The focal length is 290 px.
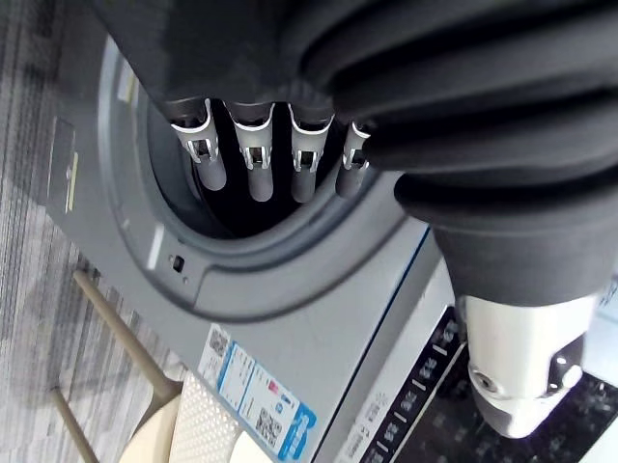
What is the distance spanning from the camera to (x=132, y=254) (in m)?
0.378

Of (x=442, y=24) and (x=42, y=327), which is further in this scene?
(x=42, y=327)

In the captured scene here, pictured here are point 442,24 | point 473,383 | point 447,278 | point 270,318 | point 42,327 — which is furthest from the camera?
point 42,327

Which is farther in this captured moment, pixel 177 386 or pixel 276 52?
pixel 177 386

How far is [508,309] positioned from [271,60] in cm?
8.0

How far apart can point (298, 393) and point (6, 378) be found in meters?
0.919

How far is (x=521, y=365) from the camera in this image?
7.8 cm

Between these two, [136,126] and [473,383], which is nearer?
[473,383]

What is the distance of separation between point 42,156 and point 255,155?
0.661 meters

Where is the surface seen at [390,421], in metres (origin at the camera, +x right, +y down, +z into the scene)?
(0.043, 0.104, 0.170)

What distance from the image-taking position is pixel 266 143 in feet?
0.444

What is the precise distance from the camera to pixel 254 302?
25.3 cm

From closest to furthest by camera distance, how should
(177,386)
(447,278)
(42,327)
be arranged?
(447,278) → (177,386) → (42,327)

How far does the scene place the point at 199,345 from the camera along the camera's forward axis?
300 mm

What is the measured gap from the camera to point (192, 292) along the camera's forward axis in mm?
308

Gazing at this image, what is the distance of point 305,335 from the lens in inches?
8.61

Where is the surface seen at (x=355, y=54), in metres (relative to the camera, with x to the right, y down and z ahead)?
(0.006, -0.031, 0.048)

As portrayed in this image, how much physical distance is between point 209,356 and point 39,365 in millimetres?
787

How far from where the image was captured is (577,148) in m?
0.041

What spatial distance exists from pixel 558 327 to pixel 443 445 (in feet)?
0.374

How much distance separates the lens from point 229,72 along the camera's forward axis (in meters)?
0.070

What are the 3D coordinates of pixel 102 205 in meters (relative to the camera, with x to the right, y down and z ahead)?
(-0.303, -0.050, 0.417)

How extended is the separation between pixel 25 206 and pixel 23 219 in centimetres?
3.0
